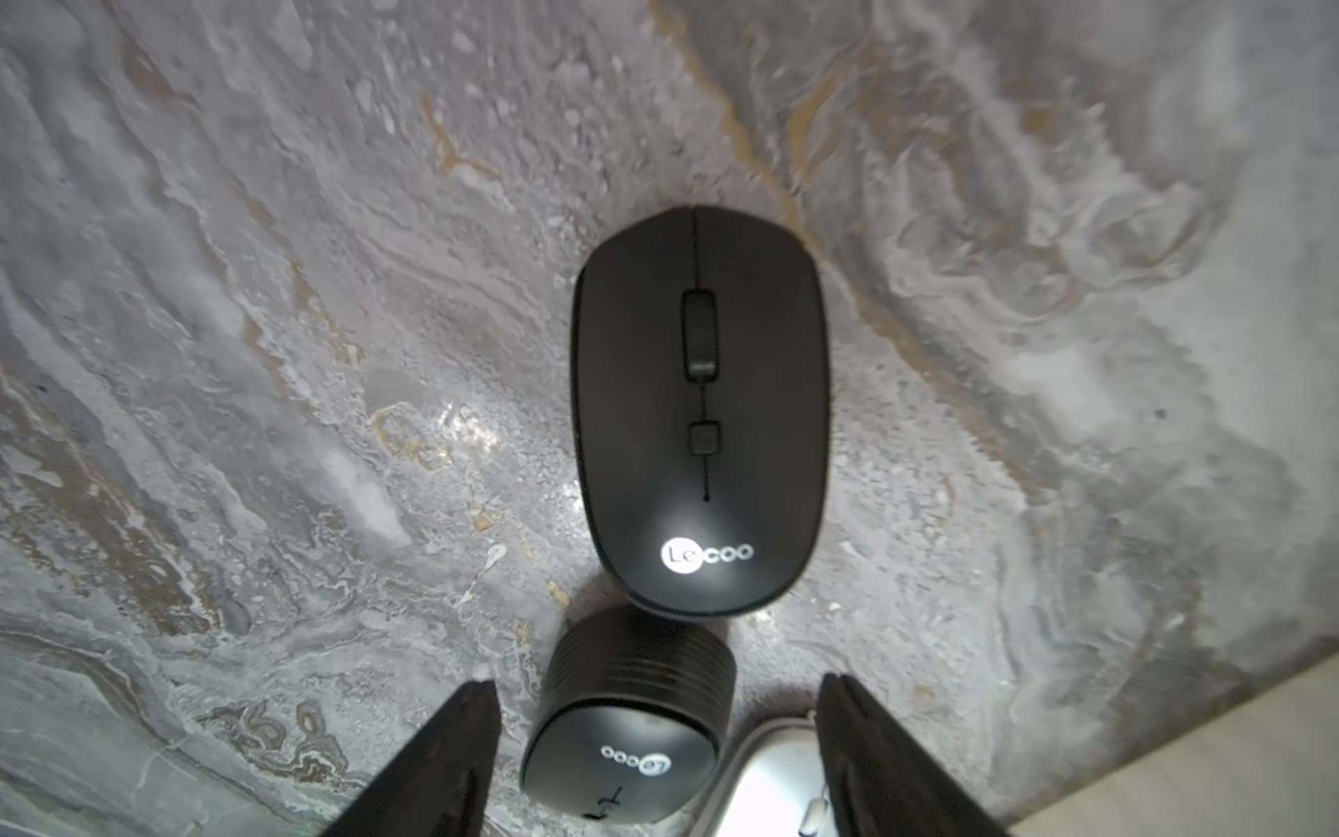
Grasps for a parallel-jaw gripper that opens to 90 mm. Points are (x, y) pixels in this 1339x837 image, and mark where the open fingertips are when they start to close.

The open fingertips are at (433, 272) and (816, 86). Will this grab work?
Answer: No

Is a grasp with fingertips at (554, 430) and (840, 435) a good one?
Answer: Yes

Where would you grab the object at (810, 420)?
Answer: [[539, 417], [858, 408]]

